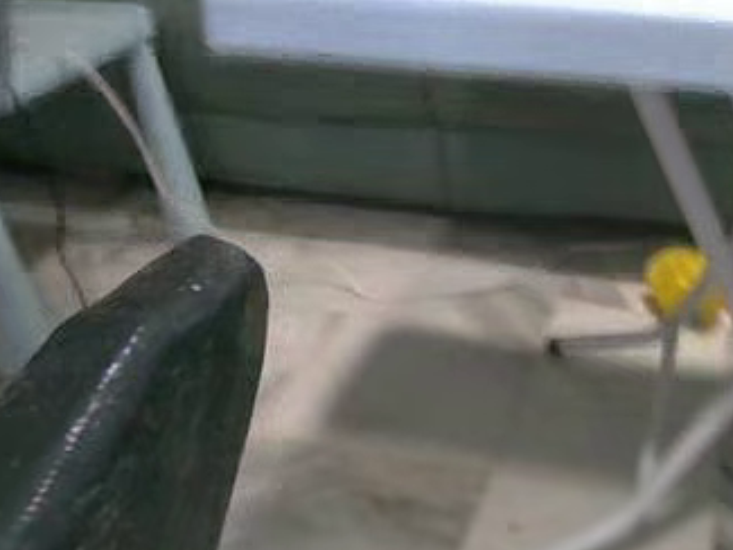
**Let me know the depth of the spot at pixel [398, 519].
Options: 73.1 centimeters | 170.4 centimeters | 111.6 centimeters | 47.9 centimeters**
111.6 centimeters

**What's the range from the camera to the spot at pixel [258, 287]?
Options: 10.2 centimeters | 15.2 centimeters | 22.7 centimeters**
10.2 centimeters

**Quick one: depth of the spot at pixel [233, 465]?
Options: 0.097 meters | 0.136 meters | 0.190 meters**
0.097 meters

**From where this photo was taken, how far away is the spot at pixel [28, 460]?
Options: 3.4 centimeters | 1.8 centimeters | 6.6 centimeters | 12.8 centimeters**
6.6 centimeters

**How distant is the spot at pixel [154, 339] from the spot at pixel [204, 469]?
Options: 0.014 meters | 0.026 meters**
0.014 meters

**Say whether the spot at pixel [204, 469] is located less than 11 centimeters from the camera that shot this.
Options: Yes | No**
Yes

